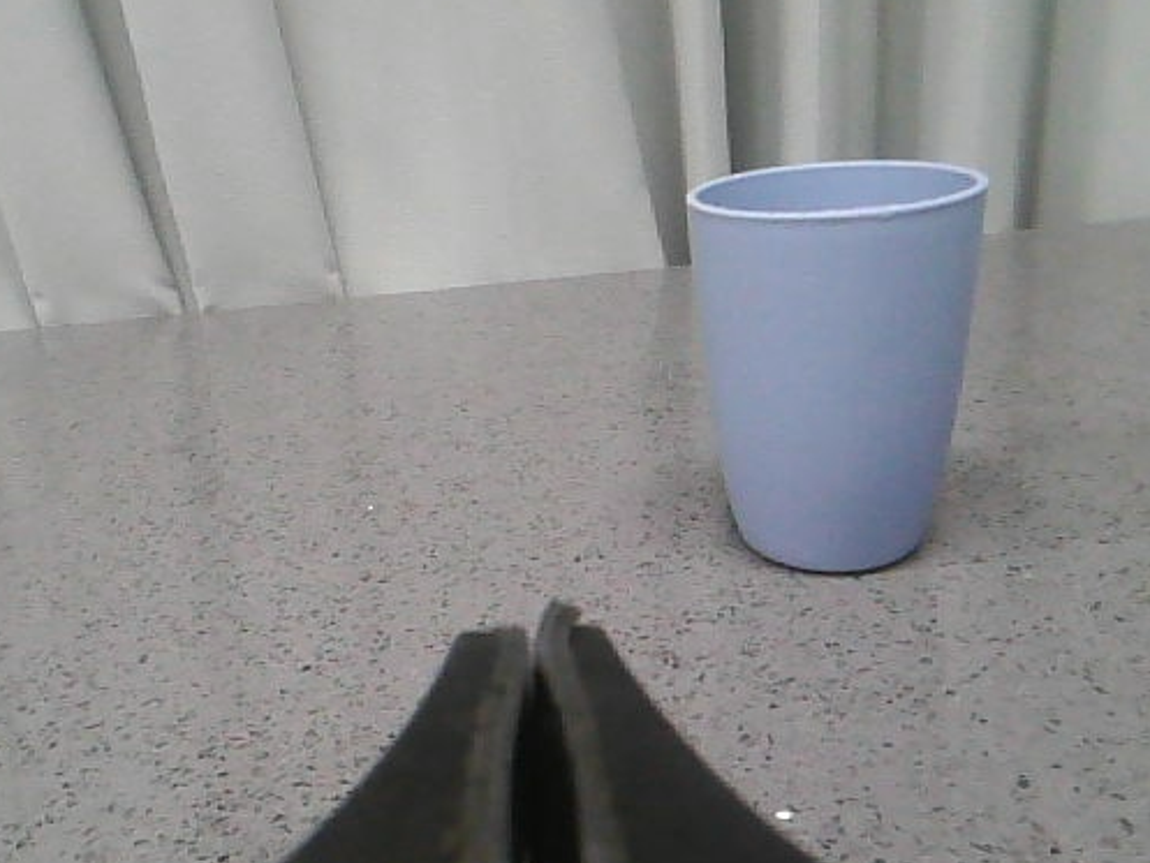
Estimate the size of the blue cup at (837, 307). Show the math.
Real size ≈ 12.1 cm
Opposite edges: (837, 163), (837, 572)
Size in pixels = 572 - 163 = 409 px
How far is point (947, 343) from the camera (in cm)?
29.3
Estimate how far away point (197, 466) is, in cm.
44.8
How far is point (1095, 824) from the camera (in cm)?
22.3
